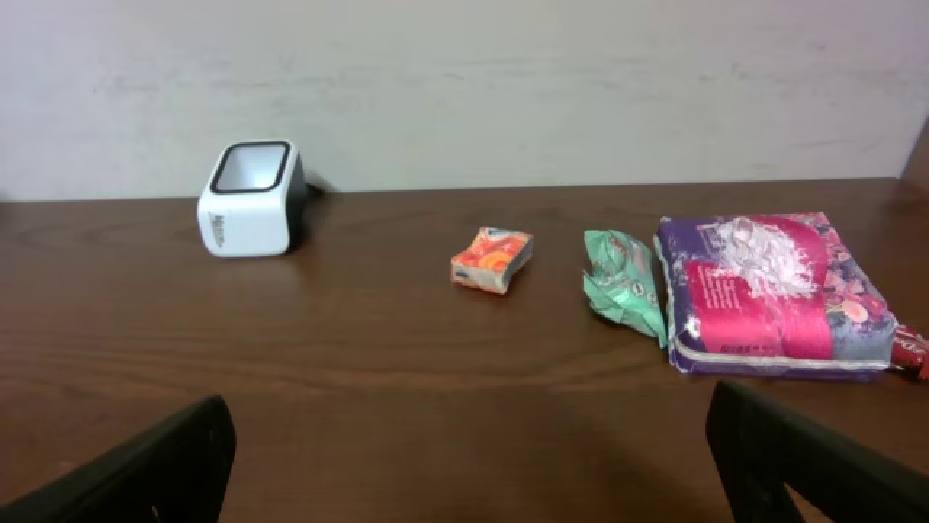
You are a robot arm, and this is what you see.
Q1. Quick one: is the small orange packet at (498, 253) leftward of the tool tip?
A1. nope

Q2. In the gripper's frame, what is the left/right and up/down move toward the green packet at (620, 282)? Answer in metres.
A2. 0.120m right and 0.093m down

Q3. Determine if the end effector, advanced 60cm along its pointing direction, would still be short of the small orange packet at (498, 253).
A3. nope

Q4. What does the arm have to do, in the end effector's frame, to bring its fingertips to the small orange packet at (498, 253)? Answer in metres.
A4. 0.032m right, 0.095m down and 0.307m forward

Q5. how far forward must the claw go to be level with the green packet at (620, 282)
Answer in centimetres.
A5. around 24.8cm

